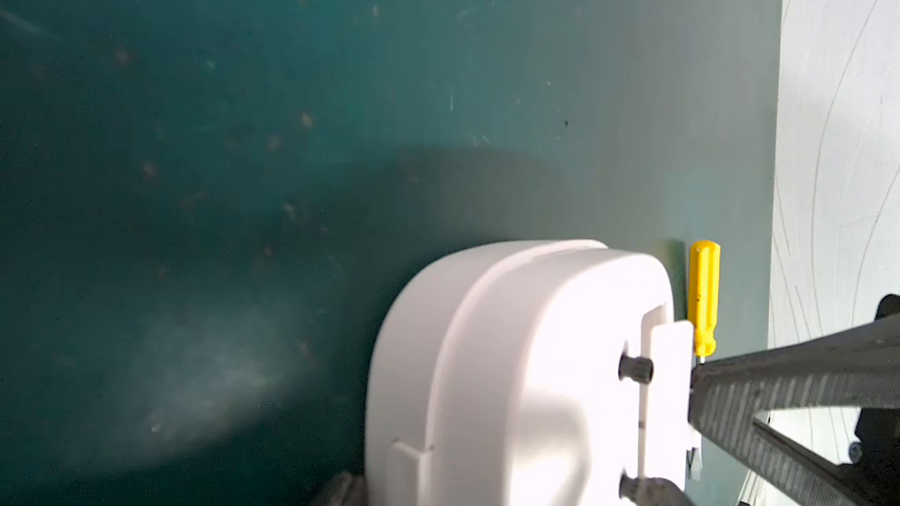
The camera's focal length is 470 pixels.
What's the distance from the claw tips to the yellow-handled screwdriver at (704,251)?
21 centimeters
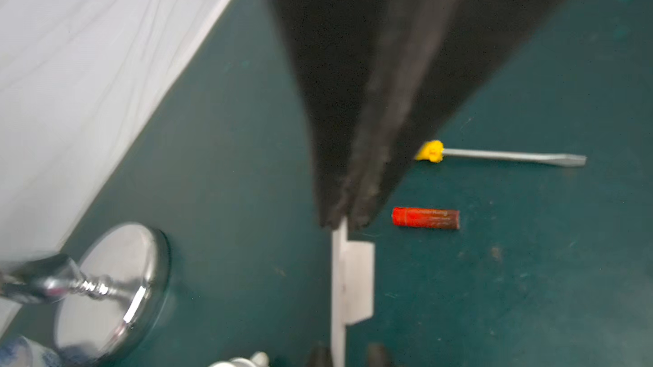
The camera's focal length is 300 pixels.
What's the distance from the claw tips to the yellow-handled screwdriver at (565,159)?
19 centimeters
